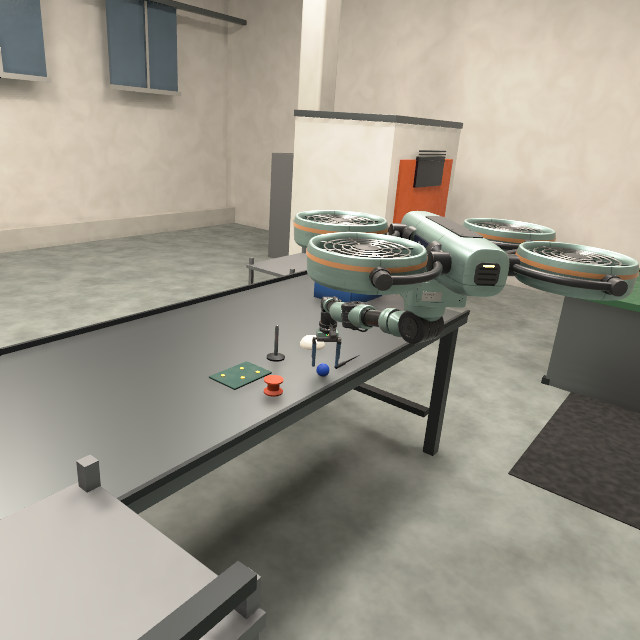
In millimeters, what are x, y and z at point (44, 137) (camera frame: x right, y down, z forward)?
(-3613, -2394, 7087)

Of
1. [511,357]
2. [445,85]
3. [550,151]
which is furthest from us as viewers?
[445,85]

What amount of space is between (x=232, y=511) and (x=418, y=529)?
902 mm

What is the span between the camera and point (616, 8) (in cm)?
567.3

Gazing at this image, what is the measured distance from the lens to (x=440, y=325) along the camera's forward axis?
1470 millimetres

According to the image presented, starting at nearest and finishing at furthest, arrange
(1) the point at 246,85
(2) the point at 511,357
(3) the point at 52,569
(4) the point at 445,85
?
1. (3) the point at 52,569
2. (2) the point at 511,357
3. (4) the point at 445,85
4. (1) the point at 246,85

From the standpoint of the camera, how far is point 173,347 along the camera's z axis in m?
2.275

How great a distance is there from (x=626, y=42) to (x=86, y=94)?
6633 mm

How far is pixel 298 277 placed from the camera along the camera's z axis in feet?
11.279

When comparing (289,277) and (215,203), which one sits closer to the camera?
(289,277)

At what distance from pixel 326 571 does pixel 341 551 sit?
13.9cm

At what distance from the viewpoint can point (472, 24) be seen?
21.593ft

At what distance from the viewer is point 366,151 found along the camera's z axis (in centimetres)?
479.0

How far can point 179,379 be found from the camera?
2004mm

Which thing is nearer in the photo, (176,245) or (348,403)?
(348,403)

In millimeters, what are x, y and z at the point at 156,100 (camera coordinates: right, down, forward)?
(-2492, -3346, 8237)

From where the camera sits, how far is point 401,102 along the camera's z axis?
7.372 meters

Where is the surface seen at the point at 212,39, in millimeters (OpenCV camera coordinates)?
(-1741, -4542, 8750)

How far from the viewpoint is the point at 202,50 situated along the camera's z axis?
28.392 ft

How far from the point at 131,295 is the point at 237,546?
12.358 ft

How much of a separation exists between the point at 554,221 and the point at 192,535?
5.740 meters

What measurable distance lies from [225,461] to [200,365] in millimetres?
598

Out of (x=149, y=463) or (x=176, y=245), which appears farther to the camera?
(x=176, y=245)
